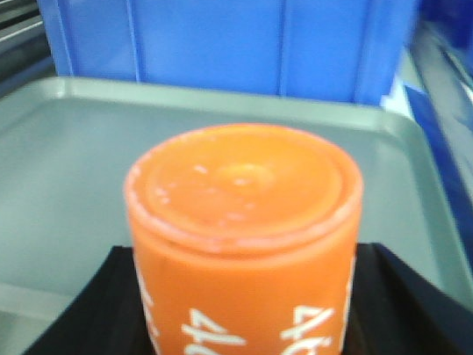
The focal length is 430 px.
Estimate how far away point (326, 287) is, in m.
0.072
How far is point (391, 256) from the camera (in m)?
0.096
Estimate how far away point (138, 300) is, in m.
0.085
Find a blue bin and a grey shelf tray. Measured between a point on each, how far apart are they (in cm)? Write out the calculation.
Blue bin: pixel (310, 28), depth ≈ 37.0 cm
Grey shelf tray: pixel (49, 154), depth ≈ 33.9 cm
Difference in the image plane ≈ 23.4 cm
Depth difference = 37.0 - 33.9 = 3.1 cm
Distance = √(difference in the image plane² + depth difference²) = √(23.4² + 3.1²) = 23.6 cm
